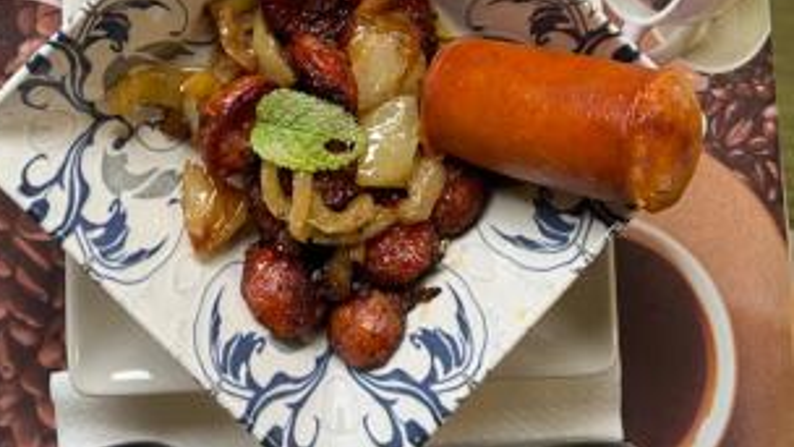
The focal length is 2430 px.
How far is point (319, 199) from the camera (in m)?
0.67
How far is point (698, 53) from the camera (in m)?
0.75
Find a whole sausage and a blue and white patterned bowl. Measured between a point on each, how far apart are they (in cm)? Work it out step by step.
Whole sausage: at (565, 121), depth ≈ 63.9 cm
Blue and white patterned bowl: at (142, 168), depth ≈ 67.8 cm
Gap across the image ≈ 11.5 cm
Depth gap = 67.8 - 63.9 = 3.9 cm
Distance = sqrt(gap across the image^2 + depth gap^2) = sqrt(11.5^2 + 3.9^2) = 12.1 cm
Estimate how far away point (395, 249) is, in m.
0.67
